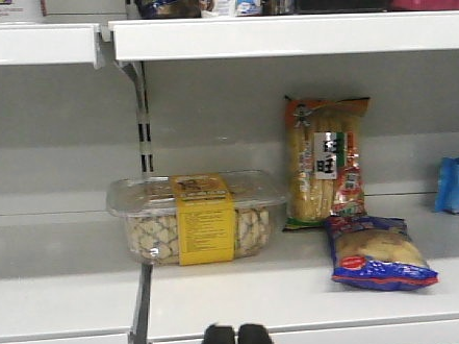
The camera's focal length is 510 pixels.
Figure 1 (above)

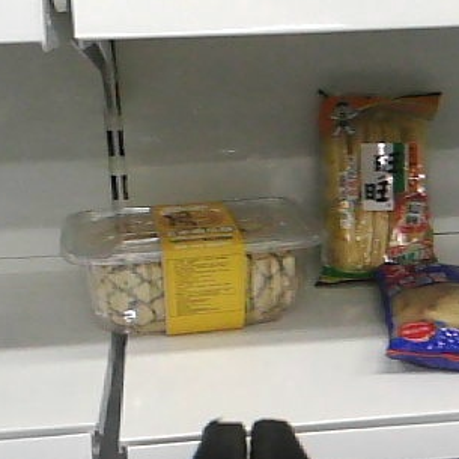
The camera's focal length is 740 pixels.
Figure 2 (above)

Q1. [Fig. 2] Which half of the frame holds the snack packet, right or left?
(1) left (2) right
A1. 2

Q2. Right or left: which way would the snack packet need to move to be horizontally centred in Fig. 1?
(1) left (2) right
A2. 1

